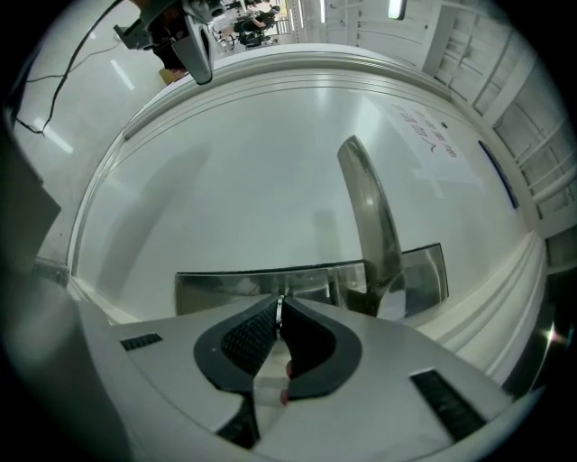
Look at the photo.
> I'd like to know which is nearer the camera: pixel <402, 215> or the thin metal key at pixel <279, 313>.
The thin metal key at pixel <279, 313>.
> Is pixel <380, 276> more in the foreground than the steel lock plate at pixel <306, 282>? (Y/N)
Y.
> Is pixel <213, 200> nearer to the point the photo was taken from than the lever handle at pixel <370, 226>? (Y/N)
N.
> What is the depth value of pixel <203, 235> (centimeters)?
About 15.5cm.
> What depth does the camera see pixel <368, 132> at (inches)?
About 7.4in.
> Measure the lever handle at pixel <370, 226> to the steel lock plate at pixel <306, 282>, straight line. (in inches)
About 3.1in.
